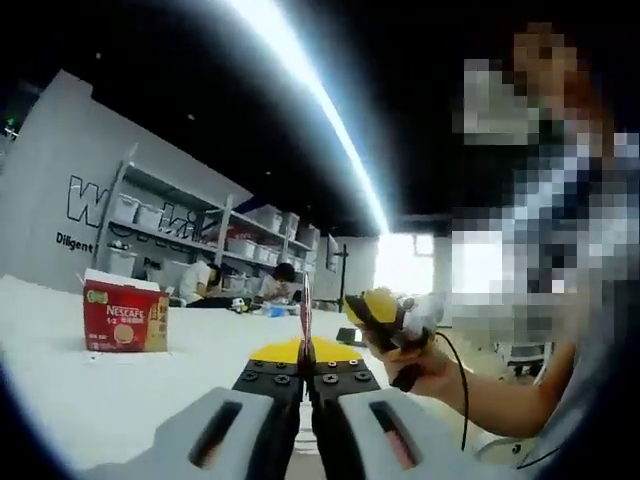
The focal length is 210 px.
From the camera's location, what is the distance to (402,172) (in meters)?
2.77

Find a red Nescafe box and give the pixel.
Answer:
(125,325)

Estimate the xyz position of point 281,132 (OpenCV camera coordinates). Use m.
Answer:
(-0.364, -1.326, 2.297)

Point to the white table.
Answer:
(90, 390)

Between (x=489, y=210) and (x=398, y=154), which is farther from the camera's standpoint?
(x=489, y=210)

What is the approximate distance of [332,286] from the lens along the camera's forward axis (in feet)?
16.99

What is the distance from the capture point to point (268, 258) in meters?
3.50

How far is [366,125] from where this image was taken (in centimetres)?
202.1

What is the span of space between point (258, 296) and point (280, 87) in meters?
2.46

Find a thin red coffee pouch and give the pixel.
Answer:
(304, 306)

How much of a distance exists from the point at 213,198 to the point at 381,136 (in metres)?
2.63

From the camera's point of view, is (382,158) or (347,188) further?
(347,188)

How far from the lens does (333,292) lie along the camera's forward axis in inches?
201.46

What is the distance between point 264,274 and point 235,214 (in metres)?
1.66

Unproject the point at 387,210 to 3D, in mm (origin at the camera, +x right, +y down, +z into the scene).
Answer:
(1580, -654, 4160)

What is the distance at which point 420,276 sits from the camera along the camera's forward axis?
14.703 feet

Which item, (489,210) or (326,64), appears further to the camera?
(489,210)

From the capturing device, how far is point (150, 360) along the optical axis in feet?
1.07

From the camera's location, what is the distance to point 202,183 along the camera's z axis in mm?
2851

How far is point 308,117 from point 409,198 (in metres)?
2.40
